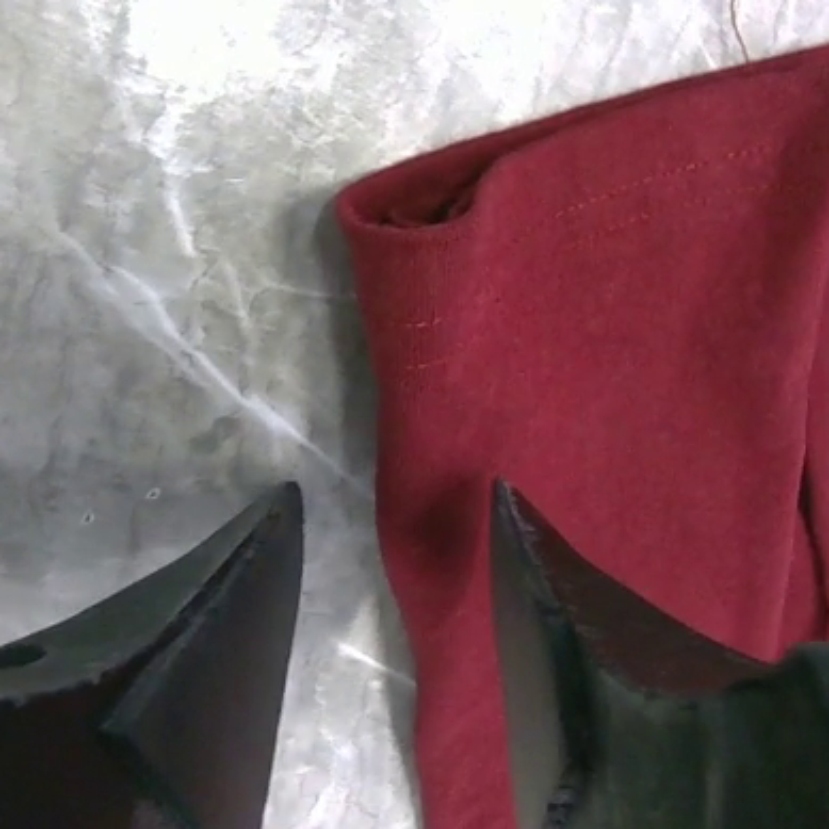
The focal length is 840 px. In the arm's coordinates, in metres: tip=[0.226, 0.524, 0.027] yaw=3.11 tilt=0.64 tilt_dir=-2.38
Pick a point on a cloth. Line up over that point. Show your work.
Cloth: pixel (753, 316)
Spot straight below the gripper: (385, 494)
Error right in the picture ≈ 0.081 m
Error up in the picture ≈ 0.023 m
Picture right, in the arm's axes = (cos(yaw), sin(yaw)) = (cos(3.11), sin(3.11)) = (-1.000, 0.032)
Picture up, in the arm's axes = (-sin(yaw), cos(yaw)) = (-0.032, -1.000)
Move = error right × picture right + error up × picture up = 0.081 × (-1.000, 0.032) + 0.023 × (-0.032, -1.000) = (-0.082, -0.020) m
Goal = tip + move = (0.226, 0.524) + (-0.082, -0.020) = (0.144, 0.504) m
Distance to move = √((-0.082)² + (-0.020)²) = 0.084 m
Lined up already (within 0.02 m)? 0.084 ≥ 0.02, so no
